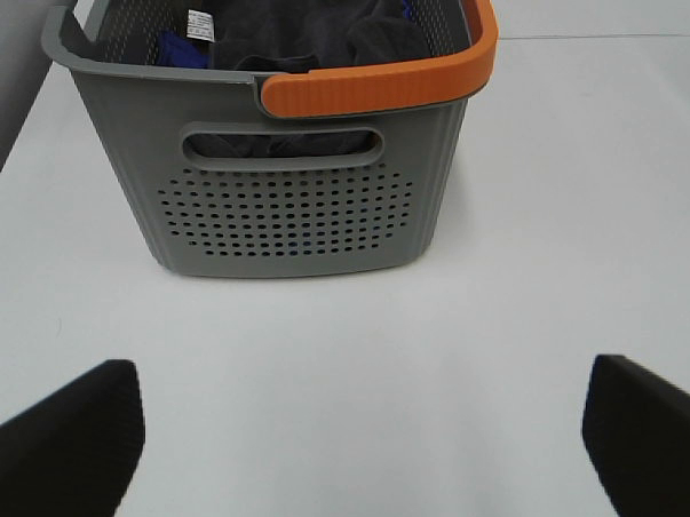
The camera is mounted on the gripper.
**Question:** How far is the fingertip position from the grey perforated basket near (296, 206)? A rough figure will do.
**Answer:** Approx. 27 cm.

